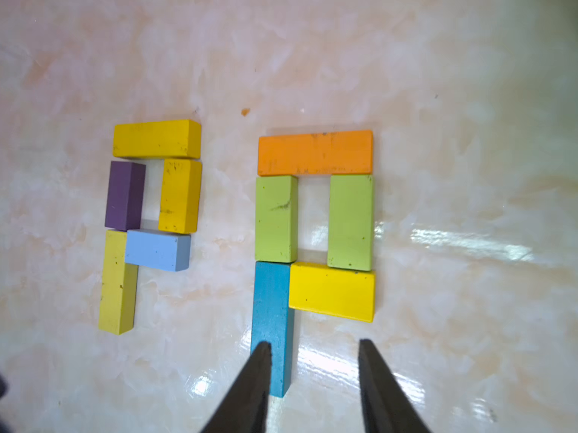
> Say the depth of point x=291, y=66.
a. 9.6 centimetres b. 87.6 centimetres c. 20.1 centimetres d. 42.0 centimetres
c.
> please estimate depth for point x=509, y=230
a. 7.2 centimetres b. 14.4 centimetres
b.
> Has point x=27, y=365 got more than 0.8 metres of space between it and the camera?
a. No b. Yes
a.
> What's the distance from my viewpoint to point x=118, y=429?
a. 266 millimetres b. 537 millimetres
a.
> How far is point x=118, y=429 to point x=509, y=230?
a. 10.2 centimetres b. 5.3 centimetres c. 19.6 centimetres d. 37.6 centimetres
d.
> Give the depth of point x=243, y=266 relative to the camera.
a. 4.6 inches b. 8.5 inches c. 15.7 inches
b.
